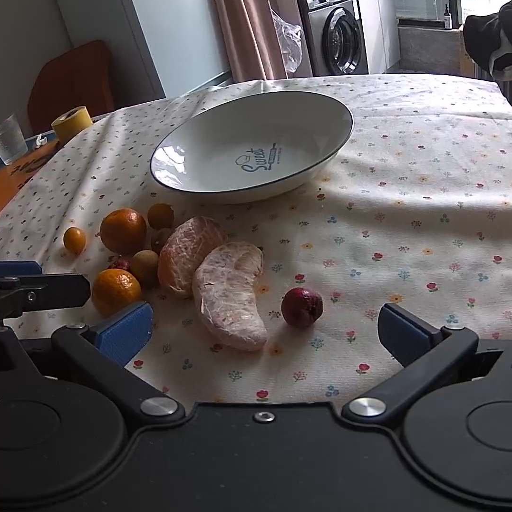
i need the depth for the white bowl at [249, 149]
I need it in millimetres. 386 millimetres or so.
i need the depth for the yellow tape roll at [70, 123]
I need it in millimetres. 593 millimetres or so.
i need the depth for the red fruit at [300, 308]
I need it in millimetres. 200 millimetres or so.
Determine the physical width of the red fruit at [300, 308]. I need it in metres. 0.025 metres wide.
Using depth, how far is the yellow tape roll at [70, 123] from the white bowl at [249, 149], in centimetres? Roughly 42.7 centimetres in a straight line.
